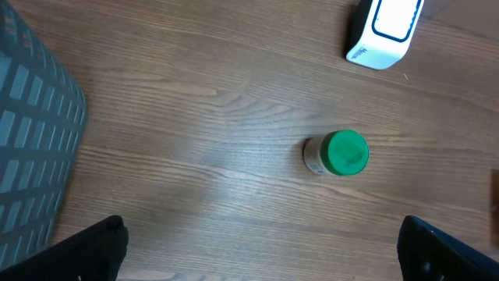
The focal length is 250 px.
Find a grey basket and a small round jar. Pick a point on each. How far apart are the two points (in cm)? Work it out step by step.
Grey basket: at (42, 98), depth ≈ 22.3 cm
Small round jar: at (337, 151), depth ≈ 35.3 cm
Gap across the image ≈ 31.0 cm
Depth gap = 35.3 − 22.3 = 13.0 cm
Straight-line distance = √(gap across the image² + depth gap²) = √(31.0² + 13.0²) = 33.6 cm
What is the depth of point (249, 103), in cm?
42.1
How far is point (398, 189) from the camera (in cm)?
46.5
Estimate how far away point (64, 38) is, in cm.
37.1
